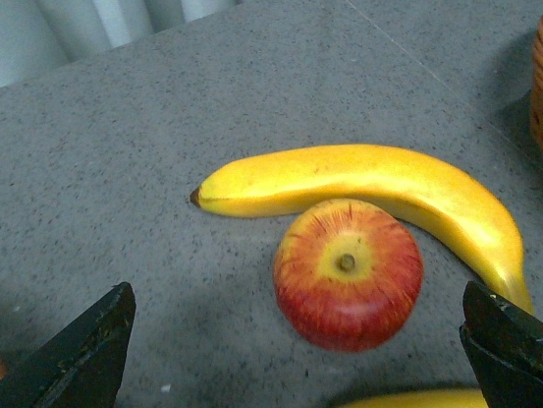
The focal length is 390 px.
Determine if the end effector, advanced 2 cm along its pointing direction, would still be short of the red apple seen at (x=349, y=271). Yes or no?

yes

would 5 cm of forward travel leave the gripper short of the small curved banana seen at (x=374, y=185)
Yes or no?

yes

Lateral offset, tool tip to the red apple seen at (x=349, y=271)? Use a full sentence.

The lateral shift required before the jaws line up with the red apple seen at (x=349, y=271) is 3.0 cm to the right.

